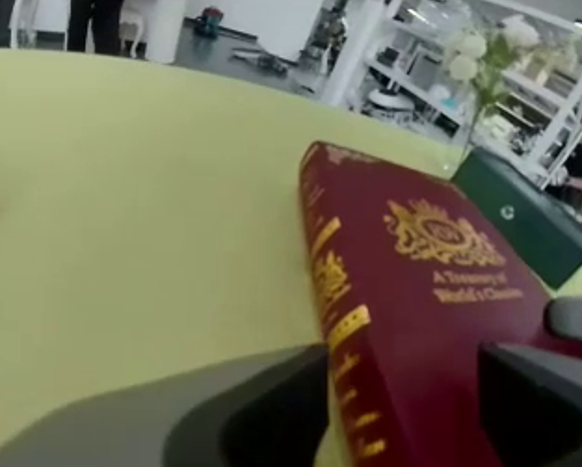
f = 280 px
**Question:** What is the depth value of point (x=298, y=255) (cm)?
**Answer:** 21 cm.

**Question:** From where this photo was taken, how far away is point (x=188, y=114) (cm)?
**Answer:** 32 cm.

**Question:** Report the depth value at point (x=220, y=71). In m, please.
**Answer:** 2.88 m.

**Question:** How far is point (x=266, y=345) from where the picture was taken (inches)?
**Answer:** 6 in.

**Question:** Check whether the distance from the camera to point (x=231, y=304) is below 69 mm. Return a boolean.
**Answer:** False

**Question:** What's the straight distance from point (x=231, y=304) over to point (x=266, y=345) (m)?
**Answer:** 0.03 m.

